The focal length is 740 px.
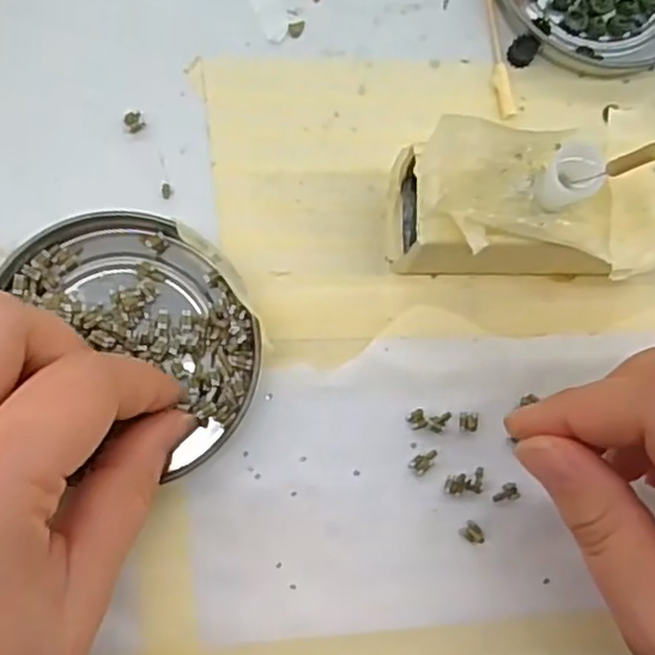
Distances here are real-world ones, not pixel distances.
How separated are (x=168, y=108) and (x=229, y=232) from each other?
0.04m

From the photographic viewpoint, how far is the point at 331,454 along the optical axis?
0.729 feet

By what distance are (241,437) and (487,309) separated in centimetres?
8.8

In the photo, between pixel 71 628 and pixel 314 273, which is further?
pixel 314 273

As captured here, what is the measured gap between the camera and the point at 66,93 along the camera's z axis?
235mm

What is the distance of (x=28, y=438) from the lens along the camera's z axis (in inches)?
5.76

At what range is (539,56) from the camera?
252 millimetres

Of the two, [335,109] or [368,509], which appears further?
[335,109]

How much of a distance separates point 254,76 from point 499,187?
0.09 m

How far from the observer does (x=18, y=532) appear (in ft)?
0.47

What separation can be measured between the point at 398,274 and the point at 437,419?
0.05 m

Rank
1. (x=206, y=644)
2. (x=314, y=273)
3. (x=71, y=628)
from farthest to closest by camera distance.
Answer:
(x=314, y=273)
(x=206, y=644)
(x=71, y=628)

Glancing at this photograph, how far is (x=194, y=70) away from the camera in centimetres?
24.1

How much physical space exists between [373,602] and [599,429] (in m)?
0.09

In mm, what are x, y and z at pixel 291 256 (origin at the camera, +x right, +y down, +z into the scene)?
(-11, -22, 233)

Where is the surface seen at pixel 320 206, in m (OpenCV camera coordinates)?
(-0.002, -0.038, 0.236)

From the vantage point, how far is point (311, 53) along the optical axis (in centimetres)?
24.6

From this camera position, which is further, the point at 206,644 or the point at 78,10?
the point at 78,10

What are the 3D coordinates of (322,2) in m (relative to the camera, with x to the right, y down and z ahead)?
(-0.001, -0.105, 0.250)

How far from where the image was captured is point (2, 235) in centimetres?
22.7

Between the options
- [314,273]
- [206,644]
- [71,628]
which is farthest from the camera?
[314,273]

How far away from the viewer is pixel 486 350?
0.23 meters

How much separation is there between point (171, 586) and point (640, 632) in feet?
0.42
